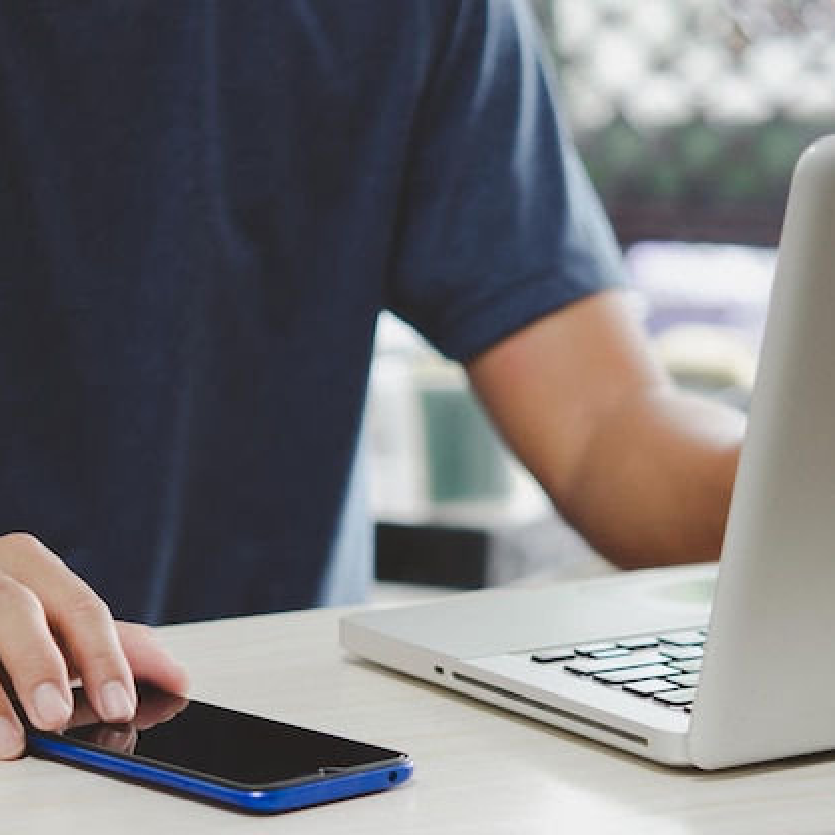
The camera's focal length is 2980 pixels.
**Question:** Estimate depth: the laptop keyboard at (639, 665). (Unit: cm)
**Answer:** 130.5cm.

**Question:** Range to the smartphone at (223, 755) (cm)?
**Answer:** I'd estimate 119.7cm.

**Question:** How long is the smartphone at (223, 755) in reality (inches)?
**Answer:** around 6.1in

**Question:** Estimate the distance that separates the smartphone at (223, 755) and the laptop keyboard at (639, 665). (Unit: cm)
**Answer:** Approximately 20.9cm.

